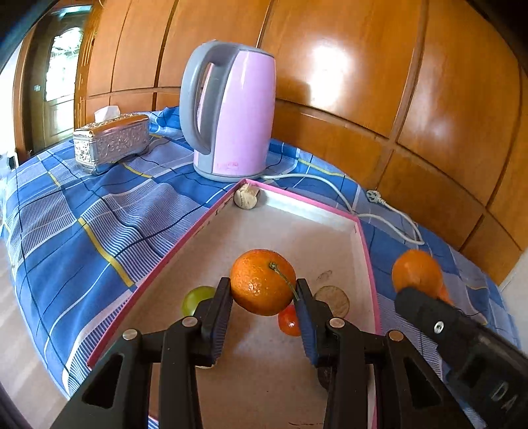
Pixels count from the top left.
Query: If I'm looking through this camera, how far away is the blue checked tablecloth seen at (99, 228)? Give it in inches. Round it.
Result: Depth: 7 in.
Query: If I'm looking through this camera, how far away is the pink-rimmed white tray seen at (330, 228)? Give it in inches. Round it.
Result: Depth: 11 in.
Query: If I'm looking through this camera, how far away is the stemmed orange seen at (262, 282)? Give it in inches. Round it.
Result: Depth: 4 in.
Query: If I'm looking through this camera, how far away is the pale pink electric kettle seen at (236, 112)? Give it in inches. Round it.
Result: Depth: 11 in.
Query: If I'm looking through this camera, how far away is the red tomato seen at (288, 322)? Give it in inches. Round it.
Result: Depth: 5 in.
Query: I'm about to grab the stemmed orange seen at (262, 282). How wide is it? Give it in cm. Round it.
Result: Roughly 4 cm.
